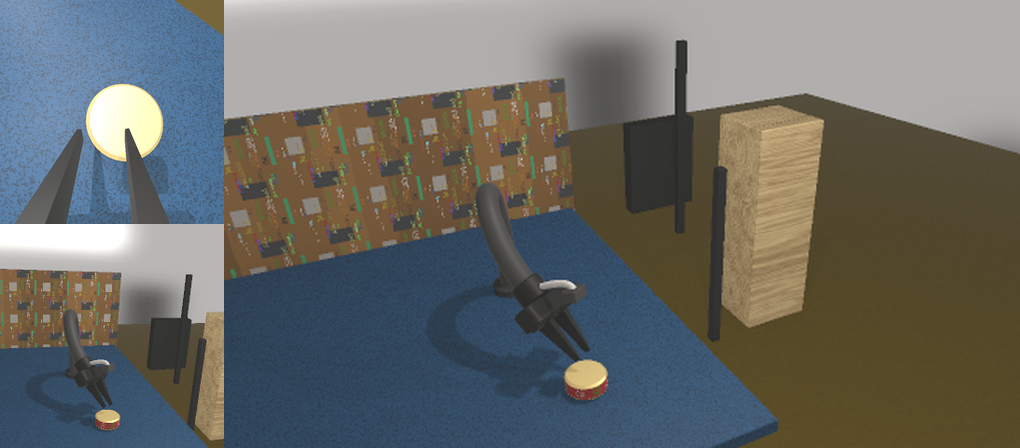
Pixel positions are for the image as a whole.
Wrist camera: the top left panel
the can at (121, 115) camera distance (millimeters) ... 147
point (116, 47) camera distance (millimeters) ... 209
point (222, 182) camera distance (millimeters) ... 177
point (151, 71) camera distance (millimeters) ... 205
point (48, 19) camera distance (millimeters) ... 207
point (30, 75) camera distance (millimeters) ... 182
